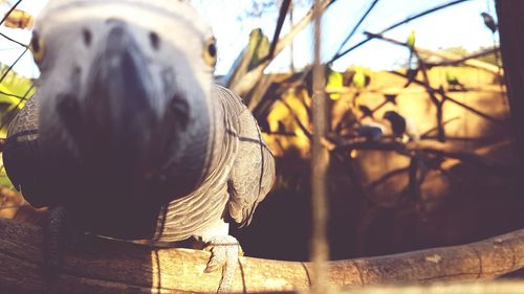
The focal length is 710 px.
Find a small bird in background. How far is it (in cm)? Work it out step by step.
Location: (401, 127)
Edge pixels: (386, 112), (417, 140)
Size in the image = sqrt((417 - 386)**2 + (140 - 112)**2) = 42 px
Actual size ~ 13.0 cm
Depth = focal length * actual size / size in the image = 710 * 13.0 / 42 = 219.8 cm
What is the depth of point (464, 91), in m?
2.264
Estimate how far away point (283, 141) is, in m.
2.274
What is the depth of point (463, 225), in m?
2.353
